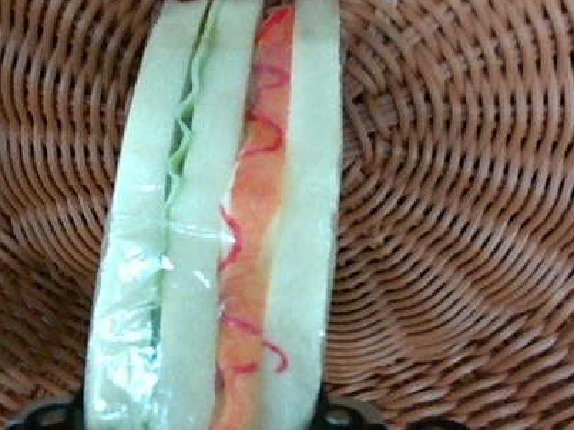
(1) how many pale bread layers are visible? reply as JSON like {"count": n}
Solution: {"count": 3}
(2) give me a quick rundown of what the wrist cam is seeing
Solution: A sandwich in shiny clear wrap, with a wavy green layer and an orange-red layer with red squiggles between pale bread. Behind it is brown woven wicker. Parts of dark gripper fingers show at the bottom edge on both sides of the sandwich.
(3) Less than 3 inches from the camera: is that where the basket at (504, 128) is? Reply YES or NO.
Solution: NO
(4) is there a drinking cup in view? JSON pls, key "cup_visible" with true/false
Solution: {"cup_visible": false}
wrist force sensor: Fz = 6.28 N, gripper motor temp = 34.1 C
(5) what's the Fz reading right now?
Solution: 6.28 N
